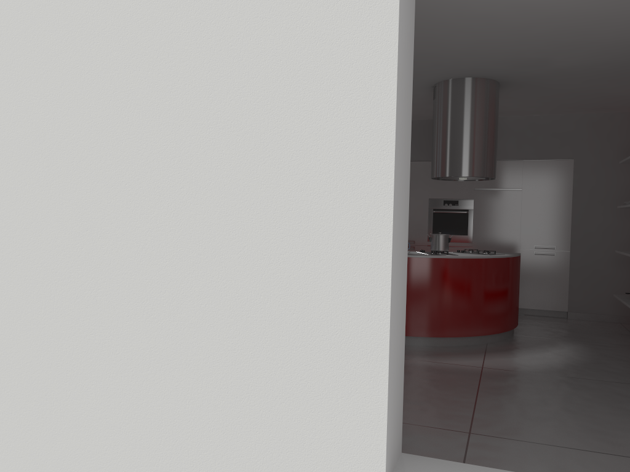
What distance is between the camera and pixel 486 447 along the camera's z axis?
2.95 meters

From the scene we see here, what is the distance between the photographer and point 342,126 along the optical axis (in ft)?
6.24

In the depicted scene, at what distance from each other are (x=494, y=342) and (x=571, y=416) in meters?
2.09

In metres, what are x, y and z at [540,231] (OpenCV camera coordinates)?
(2.91, -0.06, 7.05)

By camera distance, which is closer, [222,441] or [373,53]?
[373,53]

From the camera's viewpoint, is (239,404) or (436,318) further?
(436,318)

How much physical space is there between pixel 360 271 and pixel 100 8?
1517 mm

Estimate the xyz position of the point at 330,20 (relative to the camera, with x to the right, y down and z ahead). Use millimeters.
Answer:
(55, -754, 1907)

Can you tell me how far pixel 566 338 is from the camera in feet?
18.9

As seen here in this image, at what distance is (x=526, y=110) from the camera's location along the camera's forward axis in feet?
22.0

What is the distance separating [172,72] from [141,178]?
437 millimetres

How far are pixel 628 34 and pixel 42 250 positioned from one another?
4.08 meters

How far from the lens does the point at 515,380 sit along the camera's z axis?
4.22 meters

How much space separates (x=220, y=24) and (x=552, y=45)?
125 inches

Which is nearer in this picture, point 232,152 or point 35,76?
point 232,152

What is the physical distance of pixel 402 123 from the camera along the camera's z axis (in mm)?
1939

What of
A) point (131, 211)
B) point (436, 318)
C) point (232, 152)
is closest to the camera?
point (232, 152)

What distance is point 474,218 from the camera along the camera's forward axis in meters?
7.32

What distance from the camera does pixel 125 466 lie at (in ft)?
7.39

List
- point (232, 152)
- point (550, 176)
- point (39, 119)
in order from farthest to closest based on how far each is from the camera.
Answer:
point (550, 176), point (39, 119), point (232, 152)

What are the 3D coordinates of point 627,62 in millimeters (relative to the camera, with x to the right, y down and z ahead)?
(2662, -1474, 4643)

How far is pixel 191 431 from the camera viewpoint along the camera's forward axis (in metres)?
2.14

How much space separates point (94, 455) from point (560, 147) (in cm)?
650
